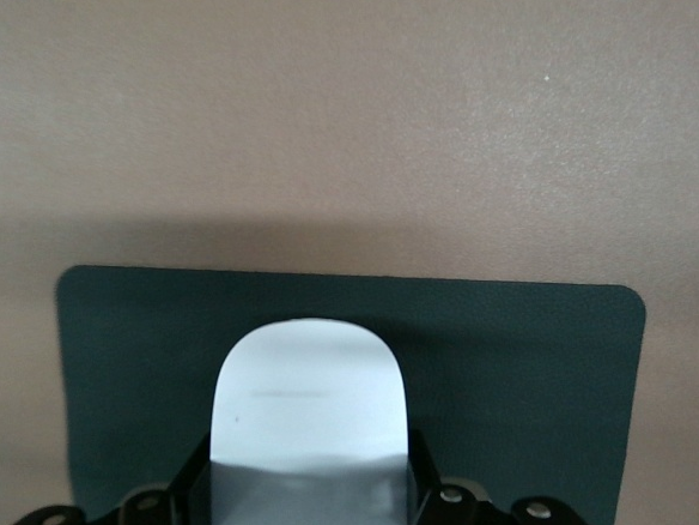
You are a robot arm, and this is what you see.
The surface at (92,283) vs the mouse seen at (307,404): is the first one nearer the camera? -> no
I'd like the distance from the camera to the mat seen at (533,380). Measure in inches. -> 6.4
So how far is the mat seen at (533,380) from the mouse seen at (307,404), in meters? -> 0.080
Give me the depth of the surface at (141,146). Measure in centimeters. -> 15.5
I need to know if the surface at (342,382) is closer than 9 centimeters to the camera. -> no
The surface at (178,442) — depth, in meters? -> 0.171
